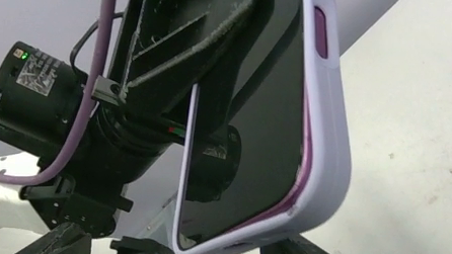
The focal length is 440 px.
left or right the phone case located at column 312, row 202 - right
